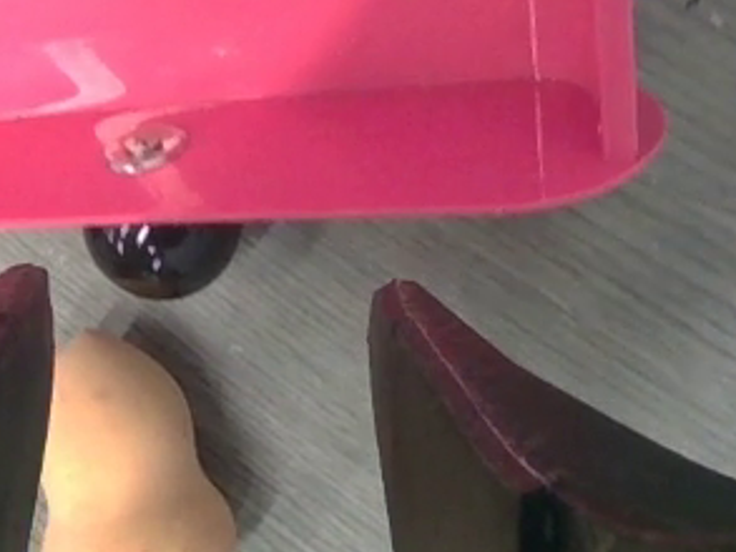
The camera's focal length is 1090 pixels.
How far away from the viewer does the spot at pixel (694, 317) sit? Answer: 0.206 metres
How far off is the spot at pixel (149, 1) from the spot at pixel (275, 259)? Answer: 0.057 metres
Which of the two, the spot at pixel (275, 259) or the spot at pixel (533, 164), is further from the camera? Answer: the spot at pixel (275, 259)
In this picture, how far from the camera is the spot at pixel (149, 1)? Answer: 0.202 metres
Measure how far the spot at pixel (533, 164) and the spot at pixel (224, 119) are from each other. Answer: 0.063 metres
